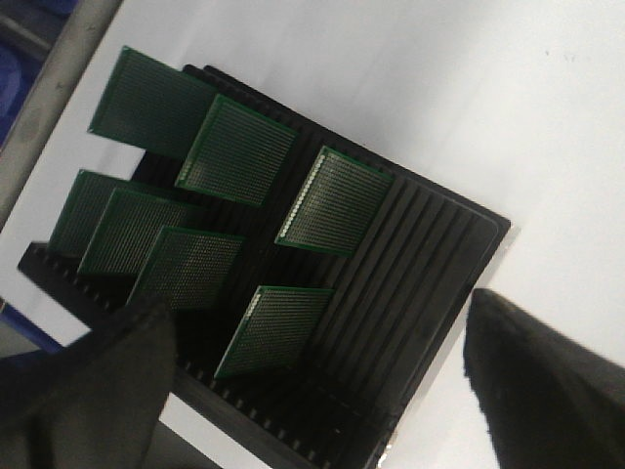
Q1. Checking: how far is the spot at (327, 151) from my camera right now? In cm, please. A rough figure will do.
A1. 26 centimeters

Q2. Checking: how far is the spot at (520, 300) from my camera right now? In cm, please. A rough figure will do.
A2. 31 centimeters

Q3. Checking: how far is the spot at (376, 54) from my camera right now? In cm, please. A rough figure will do.
A3. 36 centimeters

Q4. Checking: how far is the spot at (570, 75) from my camera right now? In cm, please. A rough figure will do.
A4. 32 centimeters

Q5. Checking: how far is the spot at (495, 72) from my camera right now? In cm, please. A rough figure will do.
A5. 33 centimeters

Q6. Checking: how far is the spot at (321, 164) from my camera right now? In cm, please. A rough figure will do.
A6. 26 centimeters

Q7. Not the pixel distance, the real one: how far is the spot at (472, 283) from the spot at (321, 164)? In cm, please. A rough figure will do.
A7. 13 centimeters

Q8. Roughly how far is the spot at (520, 300) from the spot at (495, 72) in the actual scene? In cm, please. A rough figure will do.
A8. 15 centimeters

